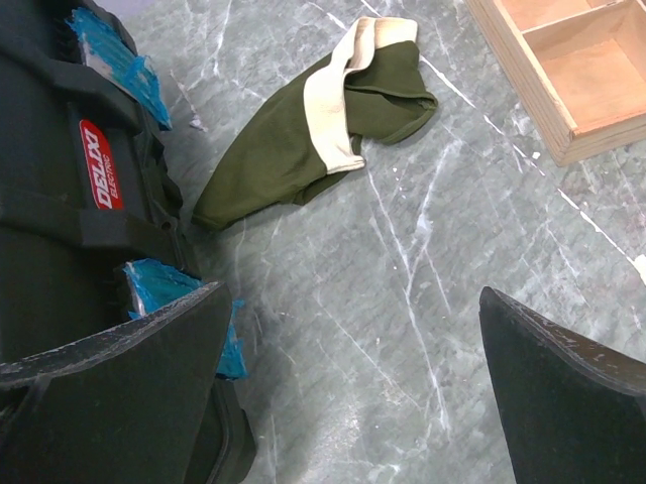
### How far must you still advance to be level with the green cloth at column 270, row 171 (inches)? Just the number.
8.4

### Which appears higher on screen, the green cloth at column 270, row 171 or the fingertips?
the green cloth at column 270, row 171

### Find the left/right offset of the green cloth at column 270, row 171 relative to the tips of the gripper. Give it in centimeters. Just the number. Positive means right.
-8.6

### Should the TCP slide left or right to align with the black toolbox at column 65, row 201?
left

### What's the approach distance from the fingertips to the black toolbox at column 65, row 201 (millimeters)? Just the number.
82

